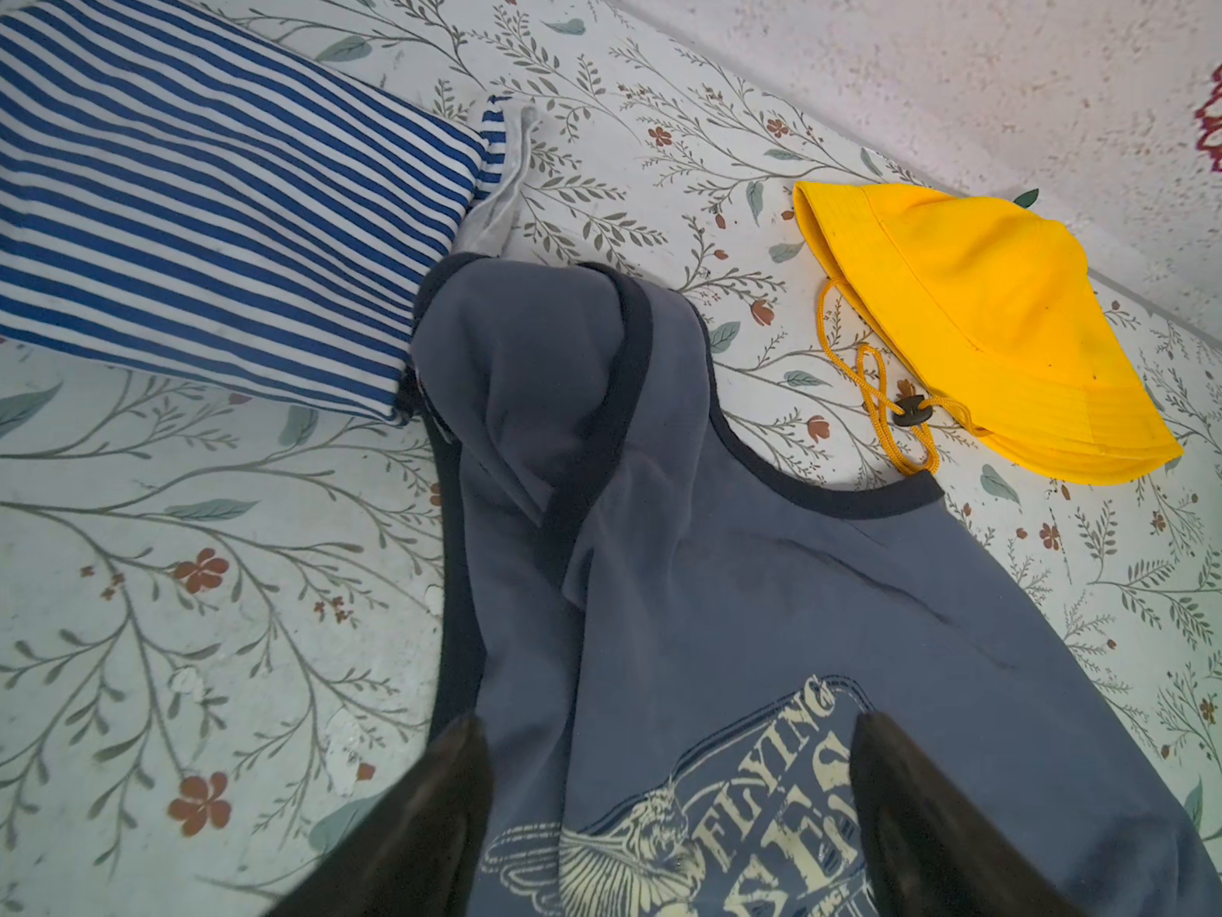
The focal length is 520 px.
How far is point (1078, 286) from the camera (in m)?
0.365
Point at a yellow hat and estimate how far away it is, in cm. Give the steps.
Location: (962, 277)
Endpoints: (890, 184), (1136, 477)
Apparent size = √((1136 - 890)² + (477 - 184)²) = 383 px
Real size ≈ 25.2 cm
Distance from the camera = focal length × real size / apparent size = 520 × 25.2 / 383 = 34.2 cm
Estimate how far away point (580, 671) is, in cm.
22.6
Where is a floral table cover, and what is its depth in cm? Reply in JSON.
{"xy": [211, 536], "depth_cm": 20.3}
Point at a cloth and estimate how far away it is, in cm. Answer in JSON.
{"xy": [713, 603], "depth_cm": 25.2}
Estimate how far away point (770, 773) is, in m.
0.237
